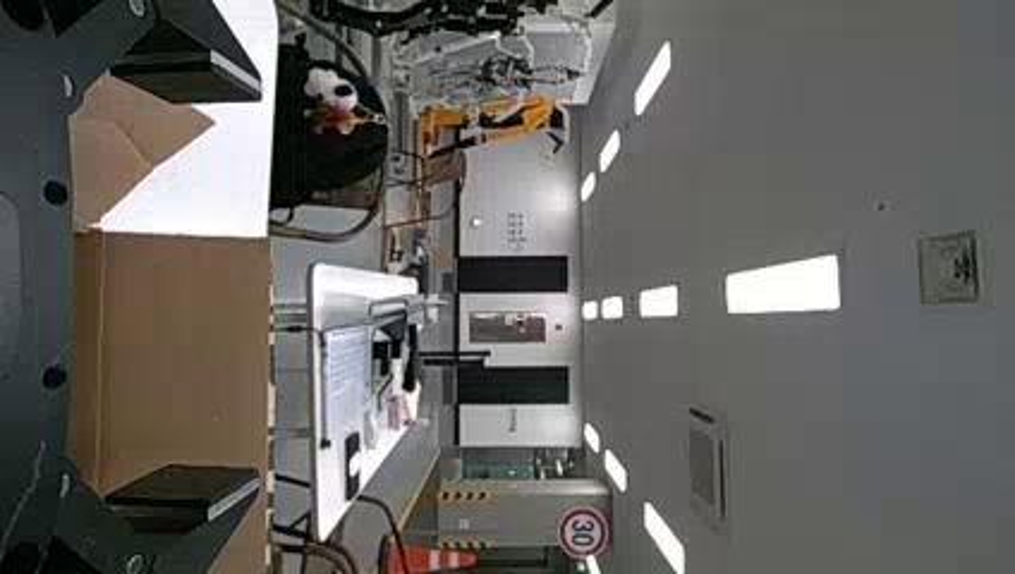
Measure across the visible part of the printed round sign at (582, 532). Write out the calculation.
Physical span ≈ 45.8 cm
Opposite edges: (558, 539), (607, 526)
Apparent span = sqrt((607 - 558)^2 + (539 - 526)^2) = 51 px
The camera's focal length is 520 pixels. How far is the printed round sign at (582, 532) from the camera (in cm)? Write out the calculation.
Depth = focal length * physical span / apparent span = 520 * 45.8 / 51 = 467.0 cm
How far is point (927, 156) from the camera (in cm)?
197.8
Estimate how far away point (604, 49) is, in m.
7.239
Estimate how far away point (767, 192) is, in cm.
322.2
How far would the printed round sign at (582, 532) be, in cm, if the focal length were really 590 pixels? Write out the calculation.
Depth = focal length * physical span / apparent span = 590 * 45.8 / 51 = 529.8 cm
